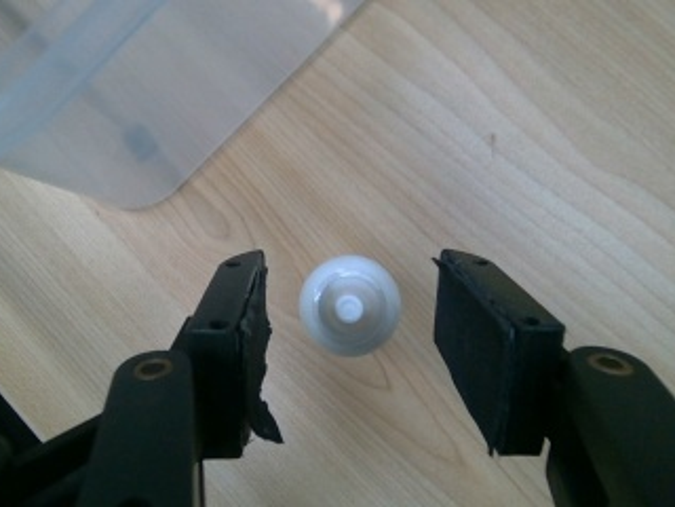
Guess how far the surface at (323,136) is from the lens. Give it in mm.
191 millimeters.
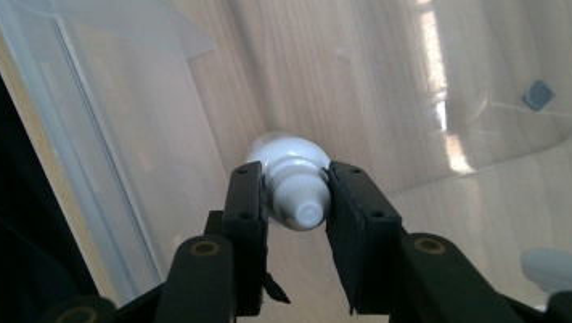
Guess how far the surface at (335,132) is from the lens. Give it in mm.
167 millimeters.
